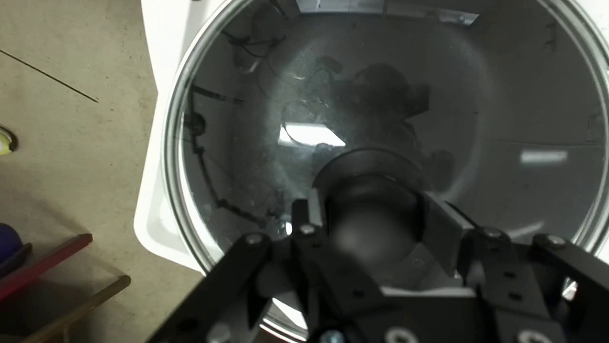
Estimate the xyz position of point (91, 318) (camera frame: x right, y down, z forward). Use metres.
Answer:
(-0.919, 0.630, 1.505)

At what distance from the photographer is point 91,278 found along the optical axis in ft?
4.70

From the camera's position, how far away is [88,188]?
1.30 m

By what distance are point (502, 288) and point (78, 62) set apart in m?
1.38

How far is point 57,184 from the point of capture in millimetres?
1313

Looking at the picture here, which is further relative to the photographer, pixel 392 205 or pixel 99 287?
pixel 99 287

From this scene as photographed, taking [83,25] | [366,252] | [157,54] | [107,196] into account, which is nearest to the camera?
[366,252]

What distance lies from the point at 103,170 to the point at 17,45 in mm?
488

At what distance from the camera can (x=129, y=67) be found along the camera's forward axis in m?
1.13

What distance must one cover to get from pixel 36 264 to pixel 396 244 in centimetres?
137.7

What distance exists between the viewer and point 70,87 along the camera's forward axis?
1.18m

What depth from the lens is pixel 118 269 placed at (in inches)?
54.95

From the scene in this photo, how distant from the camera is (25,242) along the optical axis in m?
1.43

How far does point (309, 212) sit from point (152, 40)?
25.6 centimetres

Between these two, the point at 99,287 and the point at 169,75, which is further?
the point at 99,287

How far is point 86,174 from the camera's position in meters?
1.28

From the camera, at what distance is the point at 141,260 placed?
1.37m

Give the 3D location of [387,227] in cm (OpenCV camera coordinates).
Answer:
(3.6, 2.4, 15.4)

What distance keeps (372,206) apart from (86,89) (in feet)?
4.30

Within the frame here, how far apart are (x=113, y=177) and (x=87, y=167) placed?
10.4 cm

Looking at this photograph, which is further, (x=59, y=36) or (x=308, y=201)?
(x=59, y=36)

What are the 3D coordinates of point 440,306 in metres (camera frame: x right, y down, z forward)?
(0.036, 0.035, 0.092)

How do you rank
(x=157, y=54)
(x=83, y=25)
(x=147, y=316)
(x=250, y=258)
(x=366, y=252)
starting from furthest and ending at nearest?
(x=147, y=316)
(x=83, y=25)
(x=157, y=54)
(x=366, y=252)
(x=250, y=258)
